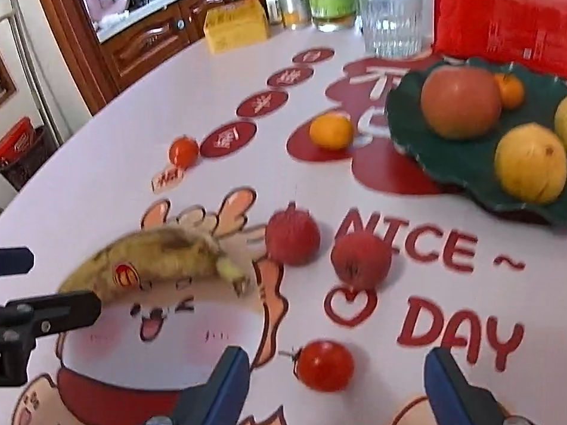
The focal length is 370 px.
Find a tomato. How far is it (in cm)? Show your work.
Position in the image: (328, 365)
Opposite edges: (293, 366), (355, 366)
Span in the image = 355 − 293 = 62 px
Real span ≈ 3.0 cm
Depth = focal length × real span ÷ span in the image = 370 × 3.0 ÷ 62 = 17.9 cm
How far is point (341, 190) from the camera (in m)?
0.27
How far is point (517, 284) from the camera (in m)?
0.20
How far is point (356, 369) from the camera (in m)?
0.18
